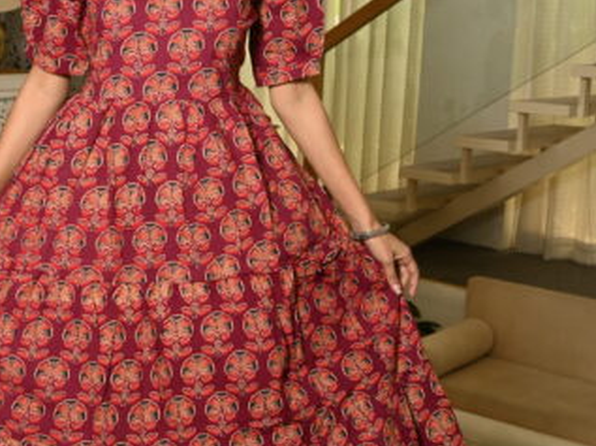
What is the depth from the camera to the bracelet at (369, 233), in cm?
196.5
